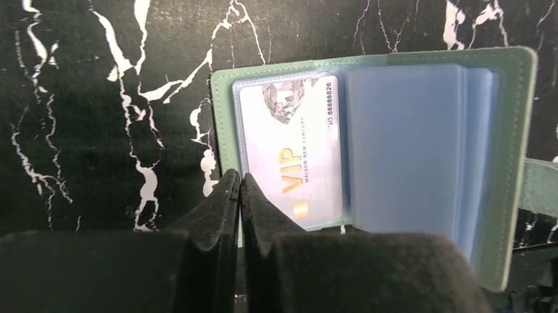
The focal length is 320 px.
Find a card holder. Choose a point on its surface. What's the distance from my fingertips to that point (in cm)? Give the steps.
Where the fingertips would meet: pixel (238, 179), depth ~ 14.9 cm
Card holder: pixel (407, 146), depth ~ 15.4 cm
Forward = object depth - fingertip depth = 15.4 - 14.9 = 0.5 cm
Right of the fingertips ~ 8.3 cm
Down from the fingertips ~ -1.5 cm
Total distance = sqrt(forward**2 + right**2 + down**2) = sqrt(0.5**2 + 8.3**2 + (-1.5)**2) = 8.4 cm
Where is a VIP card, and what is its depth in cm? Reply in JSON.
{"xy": [290, 153], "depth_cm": 18.5}
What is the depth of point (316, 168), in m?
0.192
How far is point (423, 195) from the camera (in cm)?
15.2
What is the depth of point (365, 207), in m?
0.184
